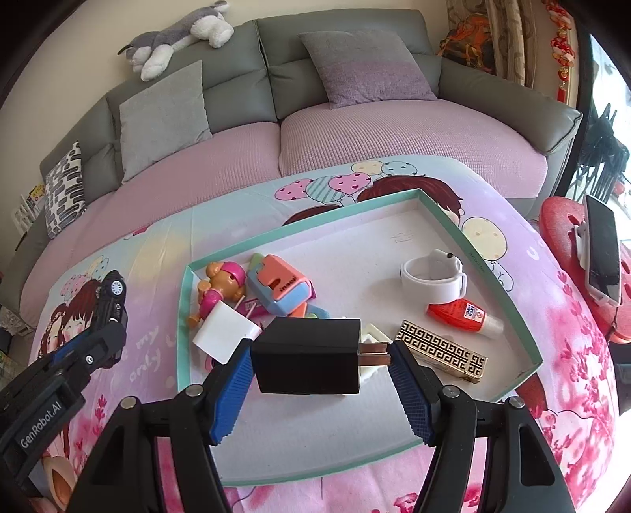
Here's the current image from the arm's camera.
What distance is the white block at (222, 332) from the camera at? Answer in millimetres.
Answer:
approximately 175 mm
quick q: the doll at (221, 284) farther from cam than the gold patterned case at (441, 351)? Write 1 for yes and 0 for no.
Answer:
1
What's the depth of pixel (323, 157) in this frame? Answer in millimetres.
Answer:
approximately 451 mm
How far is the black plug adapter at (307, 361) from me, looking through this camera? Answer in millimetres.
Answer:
approximately 102 mm
